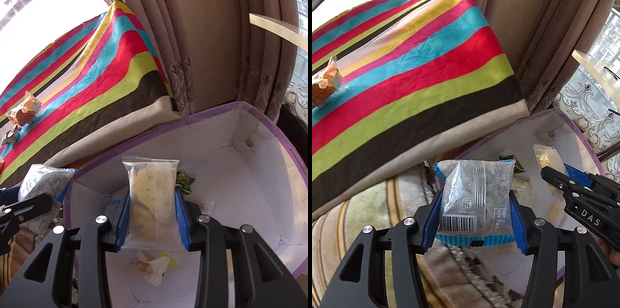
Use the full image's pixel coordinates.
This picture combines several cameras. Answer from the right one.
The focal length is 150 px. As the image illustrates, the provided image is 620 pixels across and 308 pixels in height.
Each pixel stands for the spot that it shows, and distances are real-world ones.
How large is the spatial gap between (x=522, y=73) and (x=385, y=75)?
0.82m

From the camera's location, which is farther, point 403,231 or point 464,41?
point 464,41

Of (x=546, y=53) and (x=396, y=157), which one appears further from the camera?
(x=546, y=53)

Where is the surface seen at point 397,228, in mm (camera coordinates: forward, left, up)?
(68, 39, -41)

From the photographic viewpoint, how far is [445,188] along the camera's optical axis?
107mm

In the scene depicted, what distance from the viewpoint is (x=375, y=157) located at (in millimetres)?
153

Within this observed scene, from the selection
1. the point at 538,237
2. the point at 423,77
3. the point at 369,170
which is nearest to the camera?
the point at 538,237

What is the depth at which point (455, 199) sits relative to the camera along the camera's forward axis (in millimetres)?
99

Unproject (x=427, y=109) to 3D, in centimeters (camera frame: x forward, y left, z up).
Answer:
(18.9, 5.4, 6.1)

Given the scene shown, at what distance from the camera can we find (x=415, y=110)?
186mm

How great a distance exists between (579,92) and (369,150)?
1.13 meters

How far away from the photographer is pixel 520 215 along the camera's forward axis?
0.269ft

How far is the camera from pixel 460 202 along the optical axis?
0.323ft

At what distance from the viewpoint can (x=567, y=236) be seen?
6.0 cm

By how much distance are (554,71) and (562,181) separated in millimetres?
665

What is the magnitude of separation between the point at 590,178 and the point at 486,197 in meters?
0.15

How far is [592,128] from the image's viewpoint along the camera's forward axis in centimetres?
74.3
